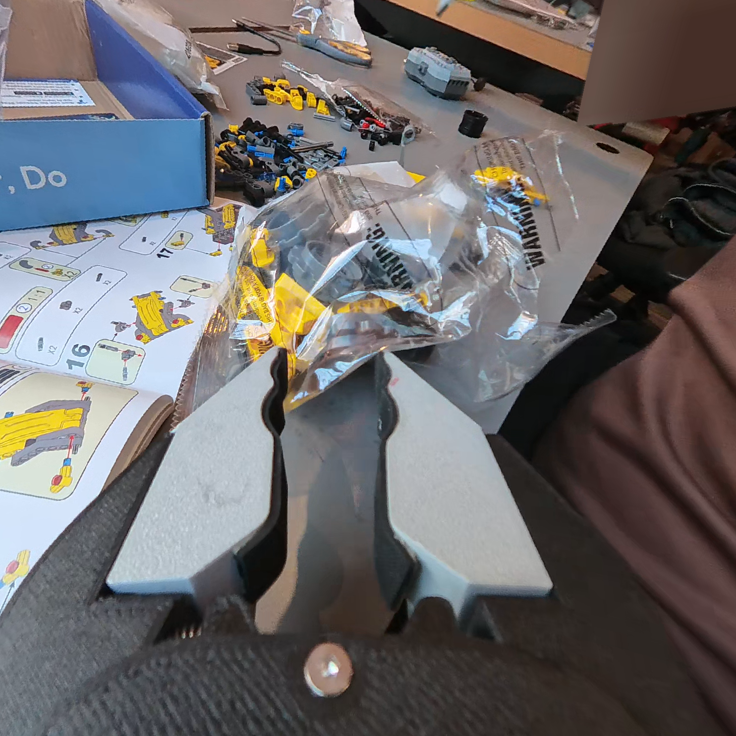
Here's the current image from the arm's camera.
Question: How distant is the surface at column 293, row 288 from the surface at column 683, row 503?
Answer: 24.8 cm

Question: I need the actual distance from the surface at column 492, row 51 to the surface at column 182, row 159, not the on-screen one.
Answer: 72.2 cm

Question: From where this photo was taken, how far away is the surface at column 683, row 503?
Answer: 24.0 cm

